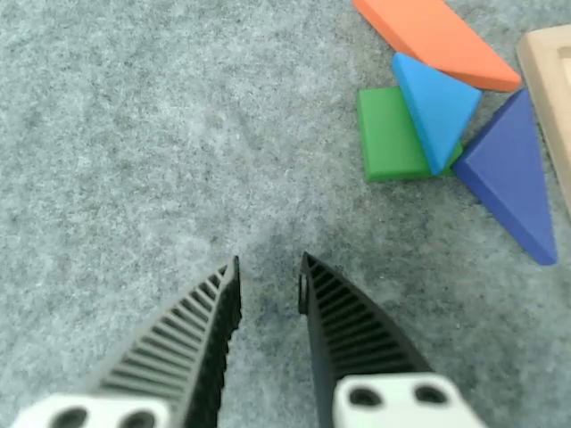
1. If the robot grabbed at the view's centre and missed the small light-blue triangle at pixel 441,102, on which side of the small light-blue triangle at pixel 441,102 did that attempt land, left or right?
Left
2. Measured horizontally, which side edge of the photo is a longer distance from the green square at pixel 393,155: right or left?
Left
